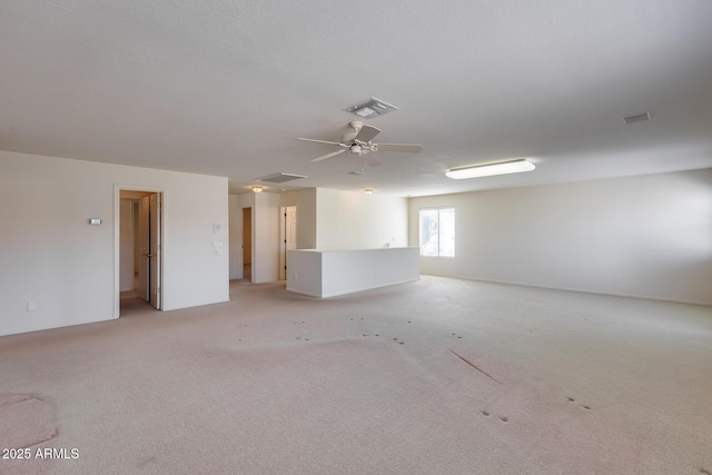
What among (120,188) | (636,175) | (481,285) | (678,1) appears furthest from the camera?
(481,285)

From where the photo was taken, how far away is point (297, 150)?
4.37 meters

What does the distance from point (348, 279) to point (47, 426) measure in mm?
5401

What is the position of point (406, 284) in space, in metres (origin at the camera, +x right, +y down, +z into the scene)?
(1.34, 1.24, 8.41)

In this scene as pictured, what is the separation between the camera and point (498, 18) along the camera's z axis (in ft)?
5.71

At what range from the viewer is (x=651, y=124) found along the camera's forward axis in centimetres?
342

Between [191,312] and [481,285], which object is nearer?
[191,312]

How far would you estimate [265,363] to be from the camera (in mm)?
3328

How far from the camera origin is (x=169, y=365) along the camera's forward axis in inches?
129

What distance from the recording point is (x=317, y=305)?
5902 millimetres

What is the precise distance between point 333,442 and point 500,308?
14.7 ft

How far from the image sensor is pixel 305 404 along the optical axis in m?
2.54

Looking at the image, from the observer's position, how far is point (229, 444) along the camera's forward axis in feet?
6.79

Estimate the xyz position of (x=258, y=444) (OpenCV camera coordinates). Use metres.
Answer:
(-0.64, 1.35, 2.07)

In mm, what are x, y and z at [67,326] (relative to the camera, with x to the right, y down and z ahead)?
(-4242, 1308, 4660)

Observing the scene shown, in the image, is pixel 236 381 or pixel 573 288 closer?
pixel 236 381

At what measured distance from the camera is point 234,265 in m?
9.27

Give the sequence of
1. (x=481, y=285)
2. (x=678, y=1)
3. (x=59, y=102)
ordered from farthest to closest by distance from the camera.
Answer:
(x=481, y=285) → (x=59, y=102) → (x=678, y=1)

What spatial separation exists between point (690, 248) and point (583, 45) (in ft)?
21.2

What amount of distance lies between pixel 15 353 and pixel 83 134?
8.56ft

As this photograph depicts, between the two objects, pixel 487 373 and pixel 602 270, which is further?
pixel 602 270

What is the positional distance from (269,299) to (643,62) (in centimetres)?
615

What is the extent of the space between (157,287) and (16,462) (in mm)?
4079
